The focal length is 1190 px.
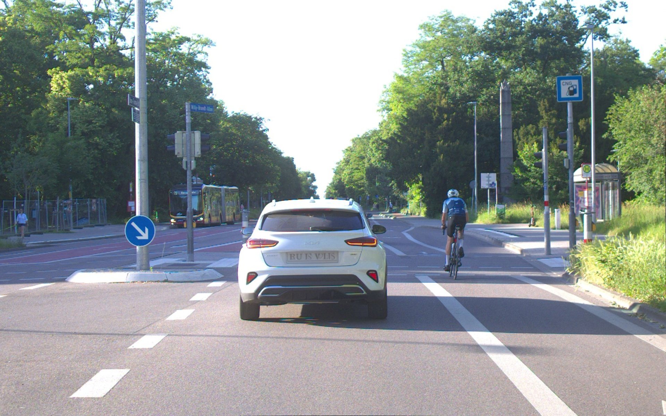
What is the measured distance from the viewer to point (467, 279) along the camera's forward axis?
2164 centimetres

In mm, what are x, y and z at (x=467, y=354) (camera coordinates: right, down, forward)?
(1299, 1429, 11322)

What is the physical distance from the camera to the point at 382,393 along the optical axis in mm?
9132

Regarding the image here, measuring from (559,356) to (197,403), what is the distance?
4.05m

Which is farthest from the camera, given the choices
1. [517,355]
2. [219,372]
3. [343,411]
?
[517,355]

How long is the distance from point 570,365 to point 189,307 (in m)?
7.15

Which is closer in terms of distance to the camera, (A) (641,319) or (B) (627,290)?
(A) (641,319)

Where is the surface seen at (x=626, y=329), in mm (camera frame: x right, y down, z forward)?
(3338, 1410, 13411)

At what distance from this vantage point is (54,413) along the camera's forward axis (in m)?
8.33

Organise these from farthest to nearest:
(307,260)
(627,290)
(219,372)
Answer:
(627,290) → (307,260) → (219,372)

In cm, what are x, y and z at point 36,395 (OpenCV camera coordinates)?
(-221, 143, 893)

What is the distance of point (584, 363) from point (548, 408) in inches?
96.4

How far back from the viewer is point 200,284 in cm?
2090

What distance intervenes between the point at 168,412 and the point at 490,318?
6.96 metres

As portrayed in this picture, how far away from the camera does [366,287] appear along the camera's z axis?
1341 centimetres

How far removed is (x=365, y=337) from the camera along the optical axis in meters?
12.6

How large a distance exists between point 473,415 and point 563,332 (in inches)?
202

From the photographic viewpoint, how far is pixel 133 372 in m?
10.1

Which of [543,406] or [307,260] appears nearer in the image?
[543,406]

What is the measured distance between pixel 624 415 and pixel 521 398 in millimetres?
852

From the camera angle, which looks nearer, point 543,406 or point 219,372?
point 543,406

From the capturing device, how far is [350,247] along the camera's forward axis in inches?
529

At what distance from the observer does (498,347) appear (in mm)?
11873
